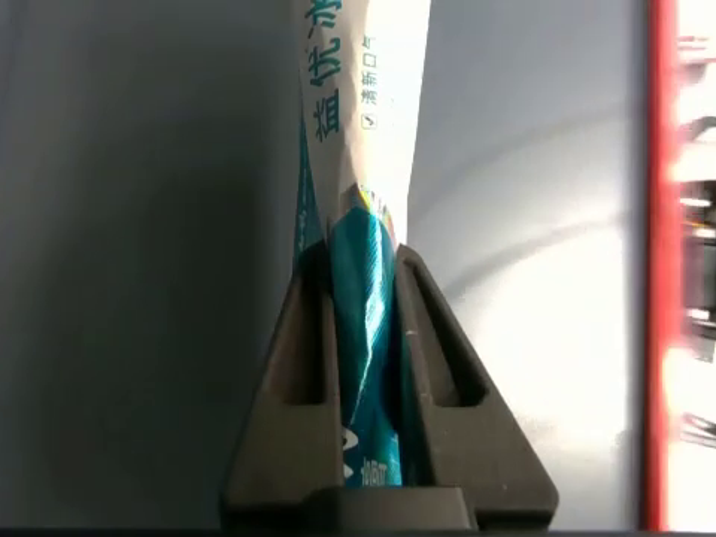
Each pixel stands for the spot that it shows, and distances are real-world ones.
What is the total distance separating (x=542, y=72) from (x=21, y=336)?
0.253 metres

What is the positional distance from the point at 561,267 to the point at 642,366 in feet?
0.145

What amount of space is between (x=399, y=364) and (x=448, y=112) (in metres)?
0.137

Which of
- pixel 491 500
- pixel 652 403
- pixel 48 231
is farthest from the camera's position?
pixel 48 231

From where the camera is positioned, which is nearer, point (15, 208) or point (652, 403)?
point (652, 403)

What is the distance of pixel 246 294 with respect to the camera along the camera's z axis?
8.40 inches

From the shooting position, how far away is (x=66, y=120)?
0.764 ft

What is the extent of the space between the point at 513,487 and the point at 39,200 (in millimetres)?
239

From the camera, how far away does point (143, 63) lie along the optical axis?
0.238 m

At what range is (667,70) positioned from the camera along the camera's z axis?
20.7cm

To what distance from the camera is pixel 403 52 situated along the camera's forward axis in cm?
12.2

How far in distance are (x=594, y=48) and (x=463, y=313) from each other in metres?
0.118

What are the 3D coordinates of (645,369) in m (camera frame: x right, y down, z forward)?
(0.103, 0.036, 0.186)

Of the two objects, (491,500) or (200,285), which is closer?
(491,500)

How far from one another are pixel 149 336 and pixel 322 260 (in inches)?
5.03

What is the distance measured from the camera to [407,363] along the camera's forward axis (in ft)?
0.325

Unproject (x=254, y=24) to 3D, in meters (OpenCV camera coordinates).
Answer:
(-0.049, -0.115, 0.233)

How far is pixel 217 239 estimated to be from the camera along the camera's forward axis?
21.8 cm

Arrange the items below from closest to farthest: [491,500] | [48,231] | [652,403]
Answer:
[491,500] < [652,403] < [48,231]

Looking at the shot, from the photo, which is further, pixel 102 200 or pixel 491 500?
pixel 102 200

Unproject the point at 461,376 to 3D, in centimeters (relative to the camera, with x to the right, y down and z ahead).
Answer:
(2.0, 2.1, 9.6)

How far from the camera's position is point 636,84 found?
7.91 inches

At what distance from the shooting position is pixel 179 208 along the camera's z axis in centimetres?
22.2
